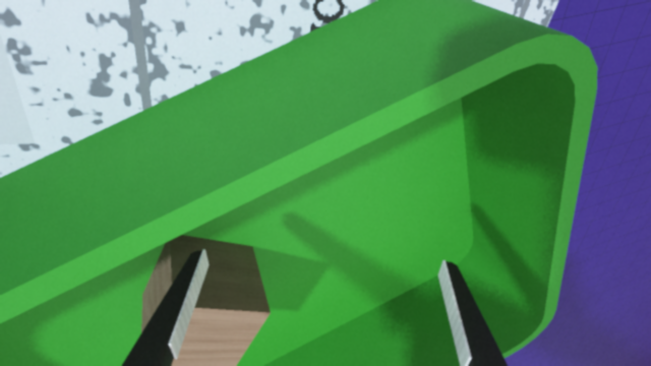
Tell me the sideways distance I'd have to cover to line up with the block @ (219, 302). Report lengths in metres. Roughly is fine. left: 0.04 metres
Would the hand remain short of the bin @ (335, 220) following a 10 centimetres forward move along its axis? no
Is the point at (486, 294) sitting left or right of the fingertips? right
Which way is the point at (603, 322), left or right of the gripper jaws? right
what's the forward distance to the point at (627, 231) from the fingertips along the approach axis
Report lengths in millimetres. 140 millimetres
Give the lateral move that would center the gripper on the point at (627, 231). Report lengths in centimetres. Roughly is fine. right: 23 centimetres
